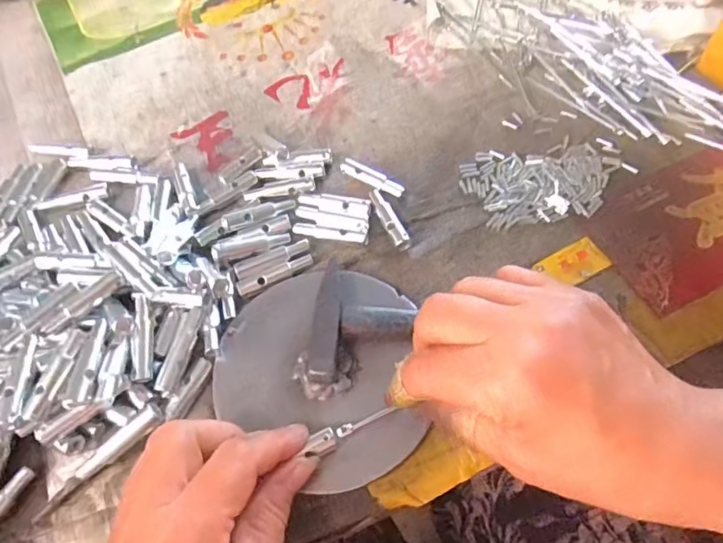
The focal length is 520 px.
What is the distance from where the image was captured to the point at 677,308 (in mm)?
307

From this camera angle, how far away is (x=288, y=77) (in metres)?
0.44

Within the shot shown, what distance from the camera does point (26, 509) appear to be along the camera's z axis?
27.5 centimetres

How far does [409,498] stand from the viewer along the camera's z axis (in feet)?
0.87

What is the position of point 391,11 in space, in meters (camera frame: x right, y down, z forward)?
(0.028, -0.236, 0.470)

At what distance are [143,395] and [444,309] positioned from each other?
182 millimetres

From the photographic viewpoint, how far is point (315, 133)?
403 mm

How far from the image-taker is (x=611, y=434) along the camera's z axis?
0.19 m

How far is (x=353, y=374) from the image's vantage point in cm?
29.0

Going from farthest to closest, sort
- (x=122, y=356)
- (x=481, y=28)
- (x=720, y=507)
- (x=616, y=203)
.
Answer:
(x=481, y=28), (x=616, y=203), (x=122, y=356), (x=720, y=507)

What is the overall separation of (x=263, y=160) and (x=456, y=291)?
0.667 ft

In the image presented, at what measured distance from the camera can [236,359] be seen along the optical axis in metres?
0.30

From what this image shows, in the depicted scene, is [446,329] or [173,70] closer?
[446,329]

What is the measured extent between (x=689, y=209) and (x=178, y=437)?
0.34 m

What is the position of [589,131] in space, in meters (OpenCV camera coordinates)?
(0.169, -0.104, 0.382)

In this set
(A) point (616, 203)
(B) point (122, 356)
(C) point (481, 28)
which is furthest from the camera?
(C) point (481, 28)

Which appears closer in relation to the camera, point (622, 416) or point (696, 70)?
point (622, 416)

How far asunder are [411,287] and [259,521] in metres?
0.16

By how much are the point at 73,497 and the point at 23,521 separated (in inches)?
1.13

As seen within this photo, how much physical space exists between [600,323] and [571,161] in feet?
0.60

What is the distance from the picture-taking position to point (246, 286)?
325mm

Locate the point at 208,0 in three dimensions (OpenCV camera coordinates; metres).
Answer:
(-0.146, -0.258, 0.492)

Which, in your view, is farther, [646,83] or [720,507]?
[646,83]
